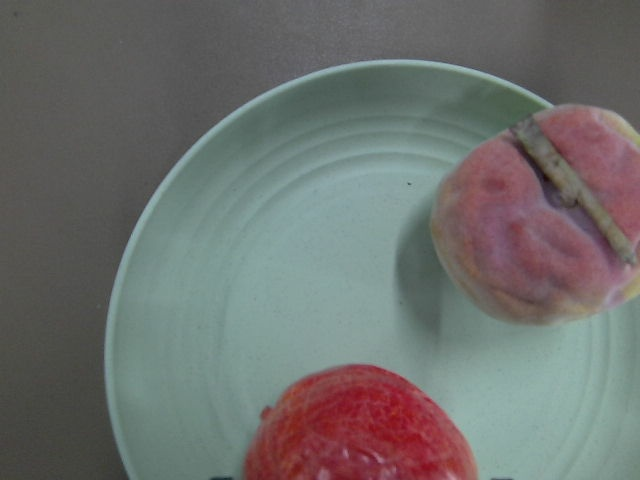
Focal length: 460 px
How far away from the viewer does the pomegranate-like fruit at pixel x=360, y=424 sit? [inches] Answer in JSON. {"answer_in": 6.1}
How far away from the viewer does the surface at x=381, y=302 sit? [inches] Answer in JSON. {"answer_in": 7.9}
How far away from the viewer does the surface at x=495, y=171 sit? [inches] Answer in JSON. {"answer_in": 5.8}
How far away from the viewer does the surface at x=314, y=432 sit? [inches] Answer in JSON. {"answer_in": 6.0}
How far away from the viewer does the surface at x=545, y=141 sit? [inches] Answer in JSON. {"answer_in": 5.7}
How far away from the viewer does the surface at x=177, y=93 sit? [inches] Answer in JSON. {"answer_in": 7.9}
